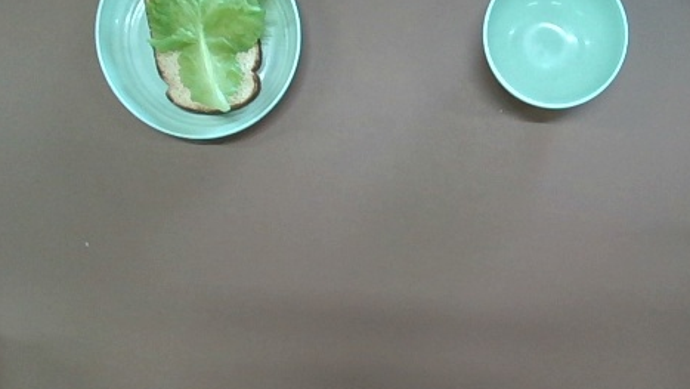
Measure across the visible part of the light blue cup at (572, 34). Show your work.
Physical size ≈ 13.4 cm
Endpoints: (483, 34), (627, 34)
Size in the image = 627 − 483 = 144 px
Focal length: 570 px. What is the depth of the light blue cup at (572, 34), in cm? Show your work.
Distance from the camera = focal length × physical size ÷ size in the image = 570 × 13.4 ÷ 144 = 53.0 cm
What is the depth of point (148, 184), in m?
0.584
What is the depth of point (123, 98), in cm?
55.9
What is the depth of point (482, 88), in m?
0.578
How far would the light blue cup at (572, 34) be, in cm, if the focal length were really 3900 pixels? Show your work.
Distance from the camera = focal length × physical size ÷ size in the image = 3900 × 13.4 ÷ 144 = 362.9 cm
